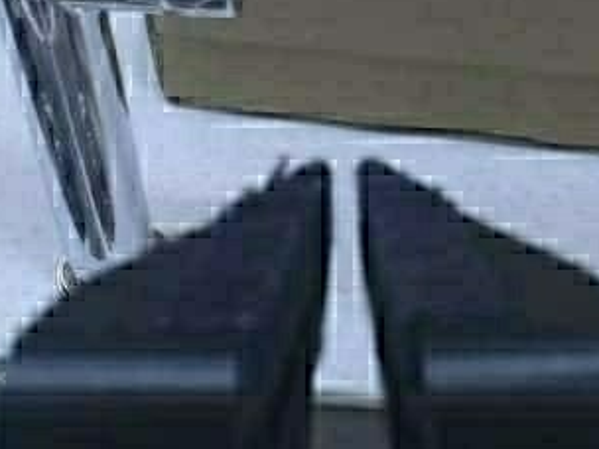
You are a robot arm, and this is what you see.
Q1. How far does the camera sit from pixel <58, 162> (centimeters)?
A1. Roughly 50.0 cm.

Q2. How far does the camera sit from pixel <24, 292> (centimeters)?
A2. Roughly 57.3 cm.

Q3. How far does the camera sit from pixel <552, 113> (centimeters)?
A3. Roughly 59.2 cm.

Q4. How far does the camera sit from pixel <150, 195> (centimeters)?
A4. Roughly 60.7 cm.

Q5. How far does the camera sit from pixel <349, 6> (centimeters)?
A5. Roughly 56.9 cm.

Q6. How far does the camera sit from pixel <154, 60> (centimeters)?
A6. Roughly 62.4 cm.

